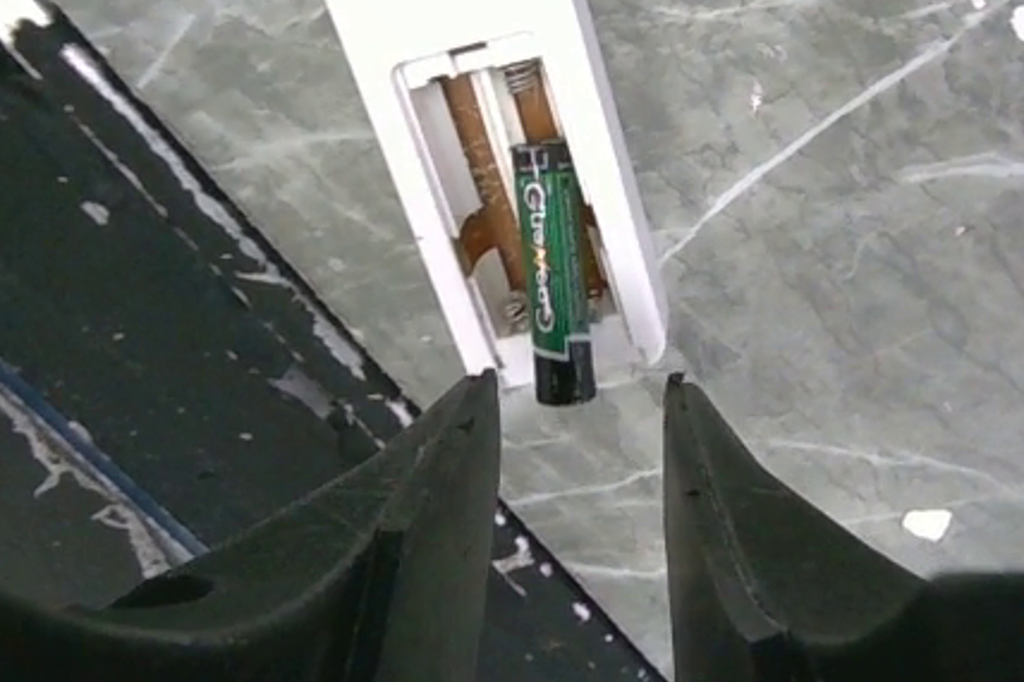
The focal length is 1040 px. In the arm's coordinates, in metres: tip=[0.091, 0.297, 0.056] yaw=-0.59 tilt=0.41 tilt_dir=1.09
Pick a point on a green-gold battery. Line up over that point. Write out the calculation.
Green-gold battery: pixel (544, 178)
Where the gripper would land: (587, 326)
Gap right in the picture ~ -0.007 m
Gap up in the picture ~ 0.023 m
Picture right, in the arm's axes = (cos(yaw), sin(yaw)) = (cos(-0.59), sin(-0.59)) = (0.831, -0.556)
Picture up, in the arm's axes = (-sin(yaw), cos(yaw)) = (0.556, 0.831)
Move = gap right * picture right + gap up * picture up = -0.007 * (0.831, -0.556) + 0.023 * (0.556, 0.831) = (0.007, 0.023) m
Target = tip + move = (0.091, 0.297) + (0.007, 0.023) = (0.098, 0.320) m
Length of the move = sqrt(0.007**2 + 0.023**2) = 0.024 m
Lined up before moving (within 0.02 m)? 0.024 >= 0.02, so no
